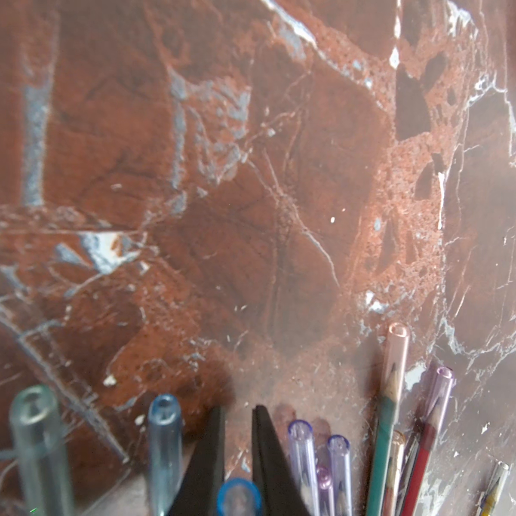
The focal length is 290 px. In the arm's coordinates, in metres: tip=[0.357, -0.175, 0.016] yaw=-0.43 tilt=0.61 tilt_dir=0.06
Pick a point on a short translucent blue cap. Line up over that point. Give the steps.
Short translucent blue cap: pixel (239, 497)
Where the gripper would land: (230, 412)
Error right in the picture ≈ -0.014 m (measured parallel to the ground, though from here the point appears right of the landing spot)
Error up in the picture ≈ 0.001 m
Picture right, in the arm's axes = (cos(yaw), sin(yaw)) = (cos(-0.43), sin(-0.43)) = (0.909, -0.417)
Picture up, in the arm's axes = (-sin(yaw), cos(yaw)) = (0.417, 0.909)
Move = error right * picture right + error up * picture up = -0.014 * (0.909, -0.417) + 0.001 * (0.417, 0.909) = (-0.012, 0.007) m
Goal = tip + move = (0.357, -0.175) + (-0.012, 0.007) = (0.345, -0.168) m
Distance to move = sqrt((-0.012)^2 + 0.007^2) = 0.014 m
Lined up already (within 0.02 m)? 0.014 < 0.02, so yes
